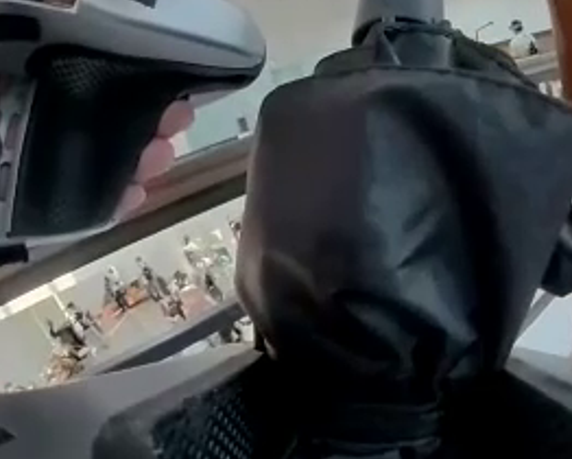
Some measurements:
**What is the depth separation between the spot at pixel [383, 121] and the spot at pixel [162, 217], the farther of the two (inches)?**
Approximately 16.4 in

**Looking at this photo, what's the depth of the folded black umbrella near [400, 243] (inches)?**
Approximately 2.8 in

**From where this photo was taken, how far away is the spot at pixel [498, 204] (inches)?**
Approximately 2.6 in

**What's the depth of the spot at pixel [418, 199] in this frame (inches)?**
Approximately 2.8 in

